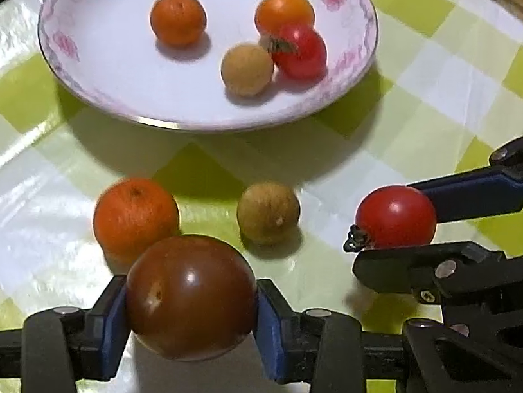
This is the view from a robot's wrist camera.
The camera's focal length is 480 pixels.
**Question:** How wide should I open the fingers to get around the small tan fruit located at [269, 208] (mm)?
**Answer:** About 26 mm across.

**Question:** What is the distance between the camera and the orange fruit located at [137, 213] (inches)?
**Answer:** I'd estimate 7.1 in.

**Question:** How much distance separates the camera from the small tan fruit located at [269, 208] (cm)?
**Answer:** I'd say 18.9 cm.

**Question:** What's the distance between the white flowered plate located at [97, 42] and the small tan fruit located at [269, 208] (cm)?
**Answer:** Approximately 14.0 cm.

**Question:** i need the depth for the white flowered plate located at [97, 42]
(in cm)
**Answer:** Approximately 25.9 cm.

